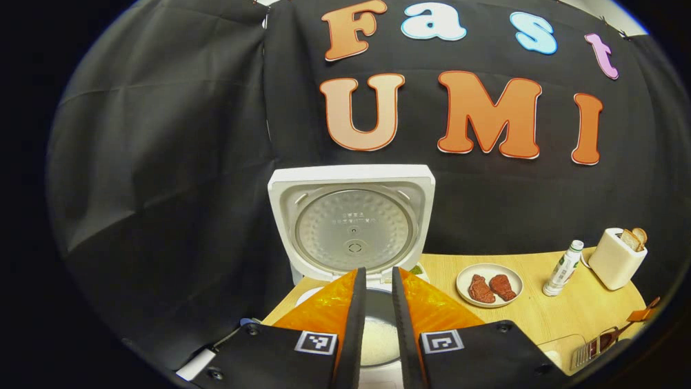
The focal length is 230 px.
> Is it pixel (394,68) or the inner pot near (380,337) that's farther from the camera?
My answer is pixel (394,68).
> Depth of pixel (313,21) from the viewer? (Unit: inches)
It's roughly 26.6 inches from the lens.
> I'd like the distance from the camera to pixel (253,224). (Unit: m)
That's 0.879 meters.
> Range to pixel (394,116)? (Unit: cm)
Roughly 69.1 centimeters.
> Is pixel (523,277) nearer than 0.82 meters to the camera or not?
Yes.
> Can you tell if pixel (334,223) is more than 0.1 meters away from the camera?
Yes.
